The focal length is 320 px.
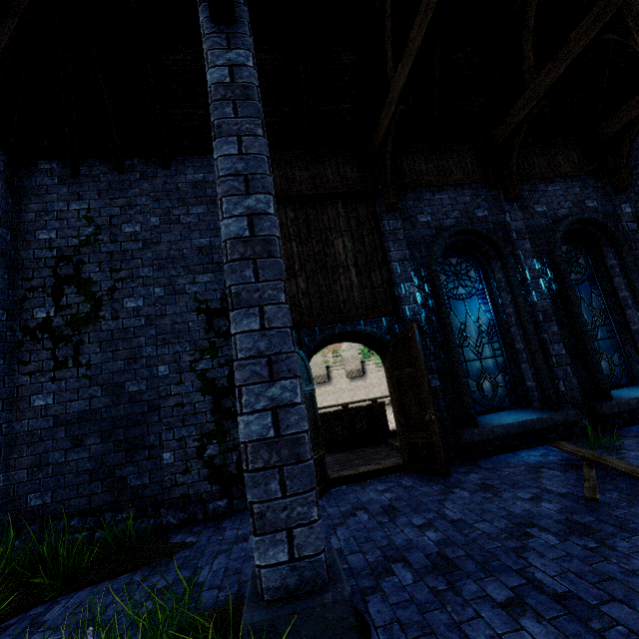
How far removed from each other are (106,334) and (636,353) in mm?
11329

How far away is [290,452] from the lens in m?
2.27

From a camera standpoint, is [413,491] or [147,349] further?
[147,349]

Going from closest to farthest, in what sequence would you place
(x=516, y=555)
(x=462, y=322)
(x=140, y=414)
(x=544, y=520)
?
1. (x=516, y=555)
2. (x=544, y=520)
3. (x=140, y=414)
4. (x=462, y=322)

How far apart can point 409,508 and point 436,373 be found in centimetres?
269

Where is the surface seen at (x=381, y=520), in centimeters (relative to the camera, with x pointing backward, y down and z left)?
(-416, 262, -81)

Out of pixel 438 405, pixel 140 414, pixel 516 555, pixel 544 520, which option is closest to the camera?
pixel 516 555

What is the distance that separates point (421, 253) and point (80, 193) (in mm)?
7121

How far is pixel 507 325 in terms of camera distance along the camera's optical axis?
282 inches

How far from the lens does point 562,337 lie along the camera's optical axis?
22.5 feet

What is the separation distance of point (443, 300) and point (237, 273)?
199 inches

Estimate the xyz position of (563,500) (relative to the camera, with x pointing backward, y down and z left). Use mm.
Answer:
(-3879, 2200, -2964)

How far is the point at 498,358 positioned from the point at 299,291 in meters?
4.65

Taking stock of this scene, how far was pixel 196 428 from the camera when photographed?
563 cm

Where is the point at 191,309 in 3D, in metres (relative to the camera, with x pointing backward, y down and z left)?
(-6.11, -0.20, 2.45)

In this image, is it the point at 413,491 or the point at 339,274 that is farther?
the point at 339,274

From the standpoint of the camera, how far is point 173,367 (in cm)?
582

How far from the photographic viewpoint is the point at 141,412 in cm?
559

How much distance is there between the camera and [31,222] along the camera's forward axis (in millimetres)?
6129

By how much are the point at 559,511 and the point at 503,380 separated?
3664mm

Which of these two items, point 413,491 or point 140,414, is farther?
point 140,414

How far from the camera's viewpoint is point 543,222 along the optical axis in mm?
7582

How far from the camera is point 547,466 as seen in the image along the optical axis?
5.12m
